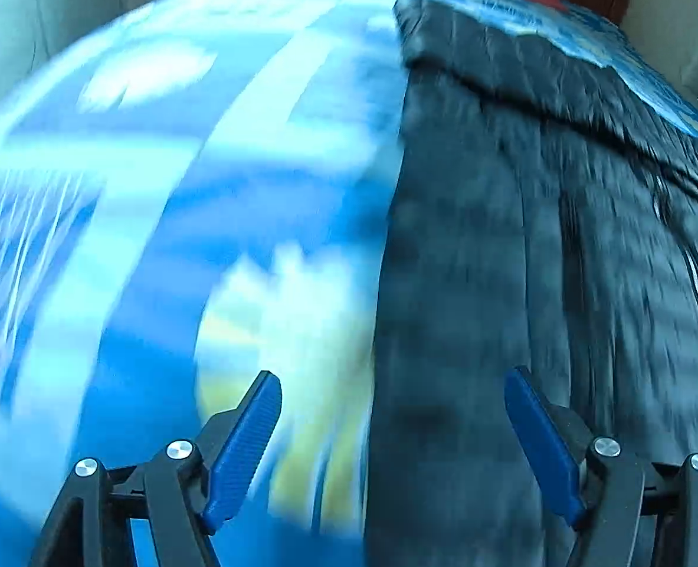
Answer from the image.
How far is the surface at (327, 514) from me, looking through this camera?
about 4.0 inches
At what distance from the camera does the surface at (259, 361) appear?
about 5.1 inches
What's the camera's distance to the surface at (122, 462)?
about 3.9 inches
Guess how far the surface at (481, 118) is from the lens.
about 8.4 inches
how far past the surface at (128, 346) is the surface at (655, 207), depth-wise
about 3.3 inches
